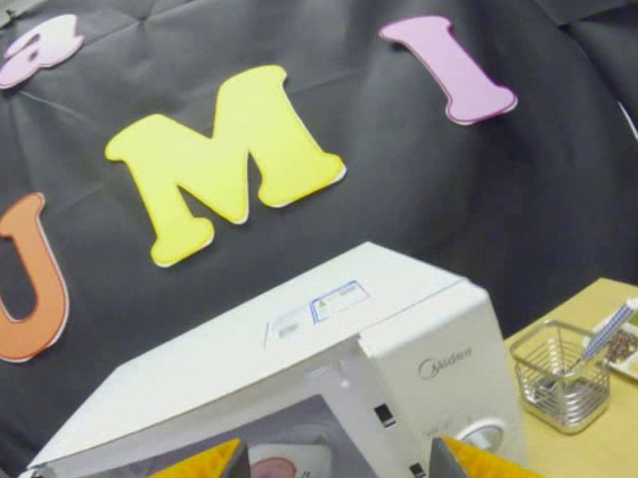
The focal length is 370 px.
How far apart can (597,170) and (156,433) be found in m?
0.96

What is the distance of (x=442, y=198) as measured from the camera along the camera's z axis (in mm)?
638

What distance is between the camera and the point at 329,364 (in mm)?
219

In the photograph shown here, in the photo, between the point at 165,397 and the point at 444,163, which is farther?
the point at 444,163

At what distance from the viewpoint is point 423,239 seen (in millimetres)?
640

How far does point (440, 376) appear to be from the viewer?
19.9 cm

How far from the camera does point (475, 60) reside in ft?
2.07

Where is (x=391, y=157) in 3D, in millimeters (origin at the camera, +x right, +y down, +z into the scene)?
(128, -170, 635)

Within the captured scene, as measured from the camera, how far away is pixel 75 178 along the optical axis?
0.59 meters

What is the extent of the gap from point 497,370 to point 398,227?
0.45m

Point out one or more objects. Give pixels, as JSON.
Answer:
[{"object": "wire basket", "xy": [561, 376]}]

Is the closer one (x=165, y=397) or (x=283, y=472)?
(x=165, y=397)

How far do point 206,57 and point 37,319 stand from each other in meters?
0.68

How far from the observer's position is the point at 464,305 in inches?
8.11

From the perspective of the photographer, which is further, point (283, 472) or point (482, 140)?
point (482, 140)

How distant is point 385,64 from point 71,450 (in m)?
0.81

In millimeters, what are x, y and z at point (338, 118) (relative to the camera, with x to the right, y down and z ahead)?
(35, -253, 636)

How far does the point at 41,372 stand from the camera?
569 millimetres
